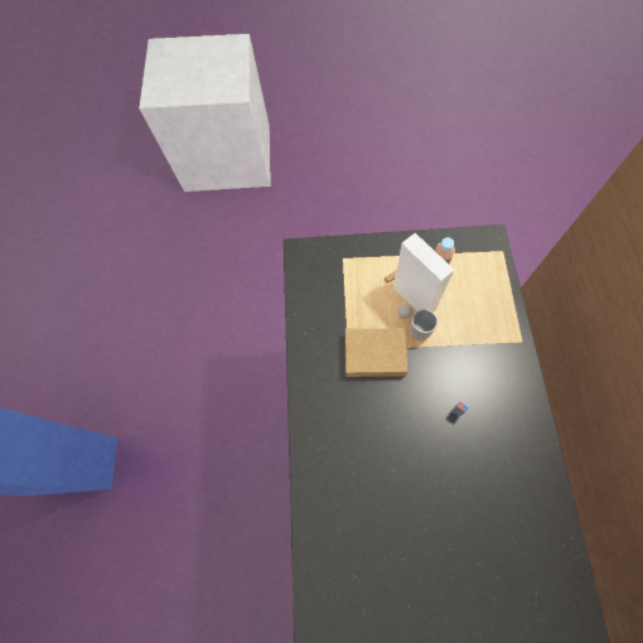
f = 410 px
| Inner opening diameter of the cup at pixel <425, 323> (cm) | 6 |
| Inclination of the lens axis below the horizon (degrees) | 66 |
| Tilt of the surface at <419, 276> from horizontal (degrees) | 90 |
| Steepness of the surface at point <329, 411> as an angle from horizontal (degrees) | 0 |
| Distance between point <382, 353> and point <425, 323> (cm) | 15 |
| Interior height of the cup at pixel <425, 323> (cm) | 6 |
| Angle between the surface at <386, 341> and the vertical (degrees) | 90 |
